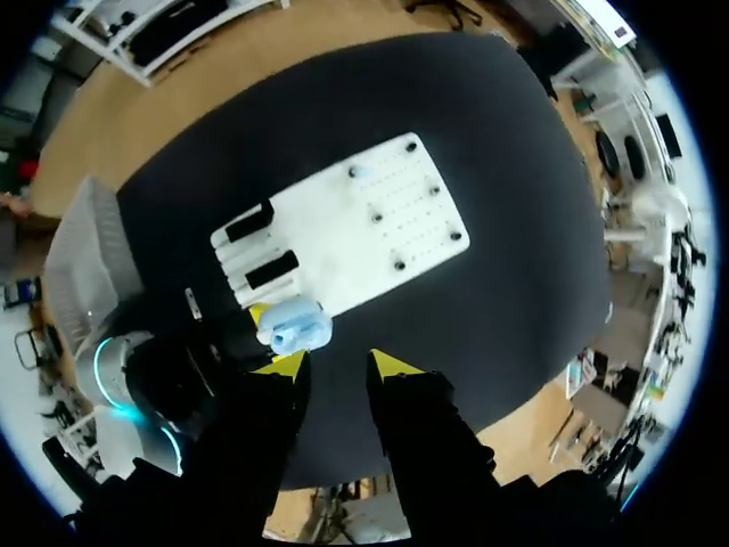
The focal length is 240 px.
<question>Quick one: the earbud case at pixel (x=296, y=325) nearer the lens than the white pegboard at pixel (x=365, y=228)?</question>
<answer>yes</answer>
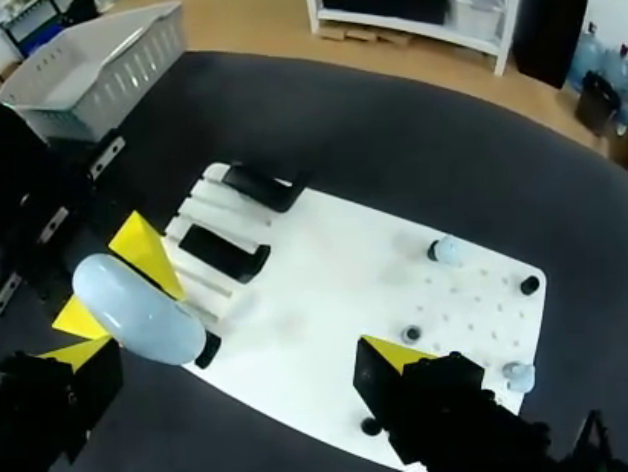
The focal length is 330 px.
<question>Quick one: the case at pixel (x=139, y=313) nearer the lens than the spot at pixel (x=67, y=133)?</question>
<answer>yes</answer>
